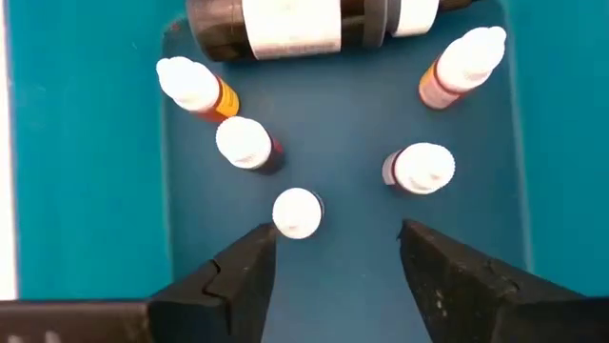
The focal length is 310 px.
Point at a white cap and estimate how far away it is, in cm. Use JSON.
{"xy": [297, 208], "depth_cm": 11.1}
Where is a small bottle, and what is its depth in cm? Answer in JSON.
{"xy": [460, 70], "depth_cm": 10.9}
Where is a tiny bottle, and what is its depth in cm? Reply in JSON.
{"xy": [252, 151], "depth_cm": 11.3}
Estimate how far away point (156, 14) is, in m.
0.154
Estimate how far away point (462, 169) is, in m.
0.148
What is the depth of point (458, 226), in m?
0.147
